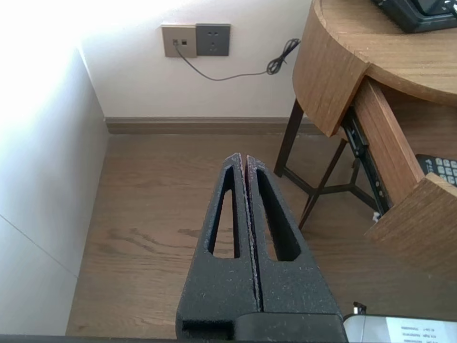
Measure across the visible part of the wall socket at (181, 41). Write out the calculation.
Actual span ≈ 8.6 cm
Endpoints: (163, 41), (196, 41)
Apparent span = 196 − 163 = 33 px
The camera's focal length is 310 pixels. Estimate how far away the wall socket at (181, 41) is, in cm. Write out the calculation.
Depth = focal length × actual span / apparent span = 310 × 8.6 / 33 = 80.8 cm
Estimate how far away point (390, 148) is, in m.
0.407
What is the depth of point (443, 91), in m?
0.394
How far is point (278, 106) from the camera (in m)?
1.030
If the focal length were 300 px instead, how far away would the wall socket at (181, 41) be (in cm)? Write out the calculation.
Depth = focal length × actual span / apparent span = 300 × 8.6 / 33 = 78.2 cm
